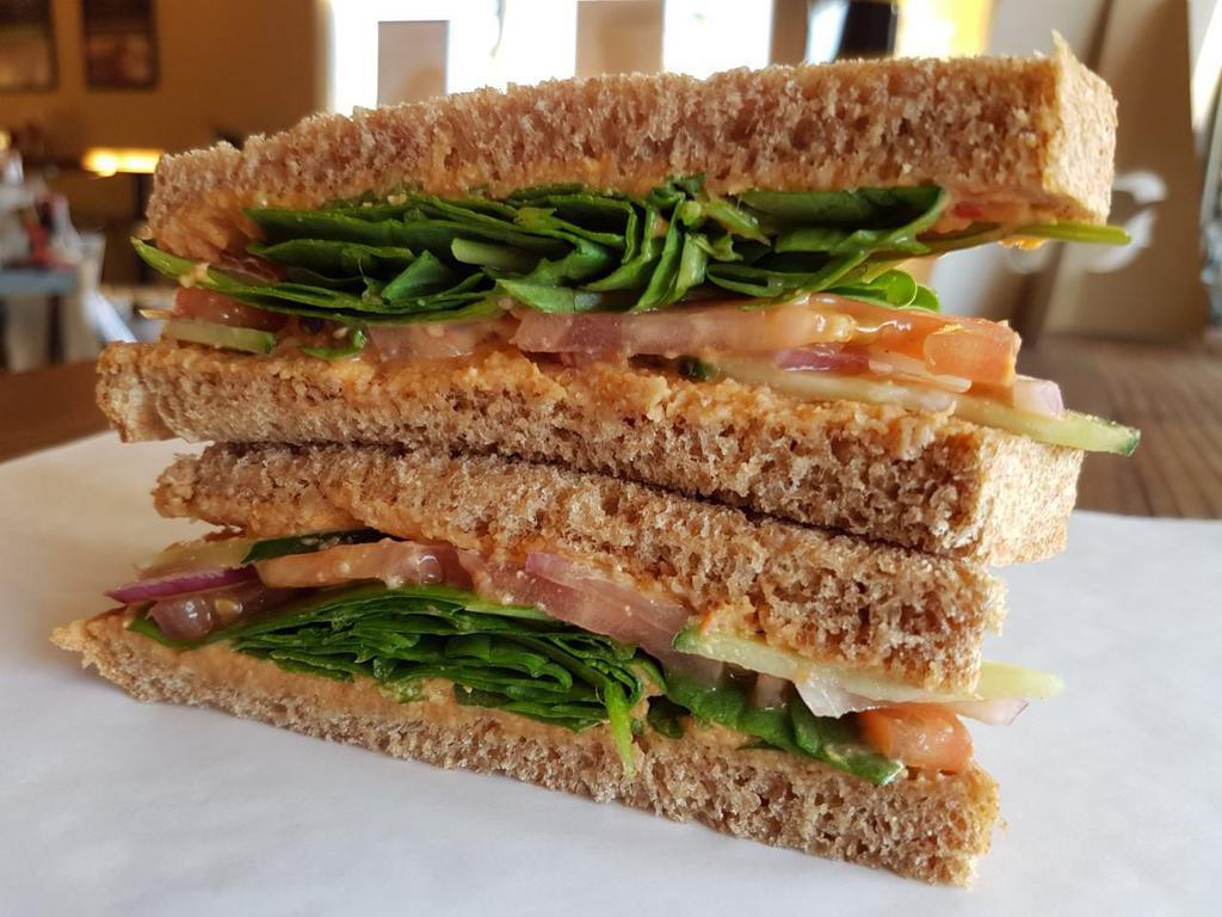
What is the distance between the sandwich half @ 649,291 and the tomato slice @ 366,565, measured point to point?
5.3 cm
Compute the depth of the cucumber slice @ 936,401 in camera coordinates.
14.9 cm
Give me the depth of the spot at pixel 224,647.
17.8 cm
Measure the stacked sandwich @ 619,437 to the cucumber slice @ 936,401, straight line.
3.8 cm
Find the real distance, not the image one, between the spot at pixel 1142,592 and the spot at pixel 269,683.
14.8 cm
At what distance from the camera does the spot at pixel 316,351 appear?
17.0 cm
